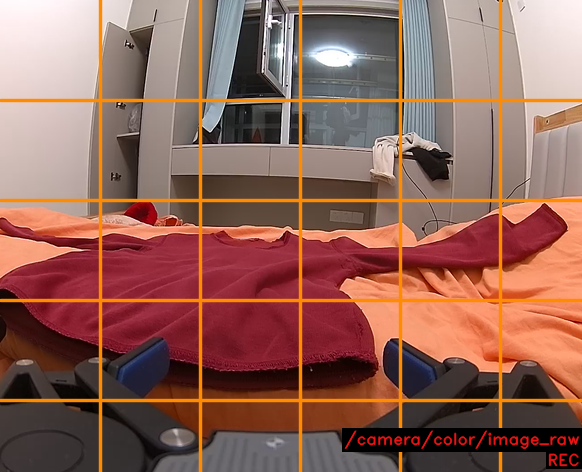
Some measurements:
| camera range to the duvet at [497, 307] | 34 cm |
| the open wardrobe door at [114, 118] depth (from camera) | 220 cm |
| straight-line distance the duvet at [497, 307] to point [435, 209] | 170 cm |
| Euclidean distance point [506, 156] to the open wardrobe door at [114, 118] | 278 cm |
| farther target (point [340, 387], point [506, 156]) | point [506, 156] |
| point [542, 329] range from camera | 27 cm |
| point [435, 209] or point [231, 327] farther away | point [435, 209] |
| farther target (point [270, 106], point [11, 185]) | point [270, 106] |
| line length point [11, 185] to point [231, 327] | 198 cm |
